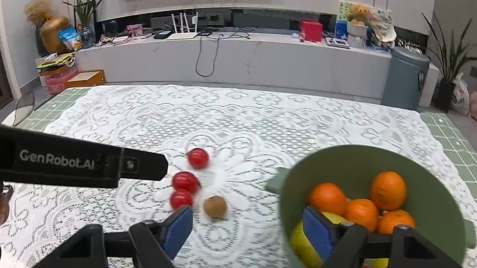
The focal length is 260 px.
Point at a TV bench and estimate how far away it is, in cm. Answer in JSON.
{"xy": [239, 57], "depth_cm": 156.4}
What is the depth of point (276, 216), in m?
0.304
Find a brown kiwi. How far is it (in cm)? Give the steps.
Position in the image: (215, 207)
Endpoints: (202, 207), (227, 207)
Size in the image = 227 − 202 = 25 px
Physical size ≈ 2.9 cm
Depth = focal length × physical size / size in the image = 260 × 2.9 / 25 = 30.2 cm
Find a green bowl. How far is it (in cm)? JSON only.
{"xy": [440, 193], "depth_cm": 22.4}
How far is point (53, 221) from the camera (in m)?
0.273
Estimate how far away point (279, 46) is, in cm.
148.3
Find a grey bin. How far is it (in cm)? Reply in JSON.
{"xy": [406, 79], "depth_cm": 122.4}
